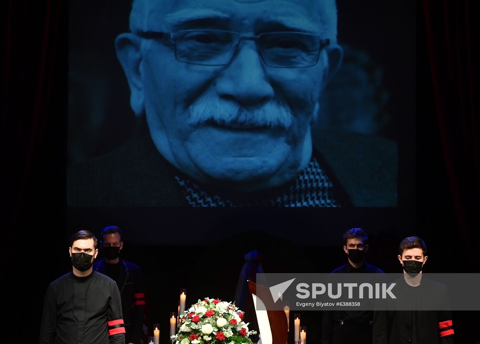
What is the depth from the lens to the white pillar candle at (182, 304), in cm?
839.8
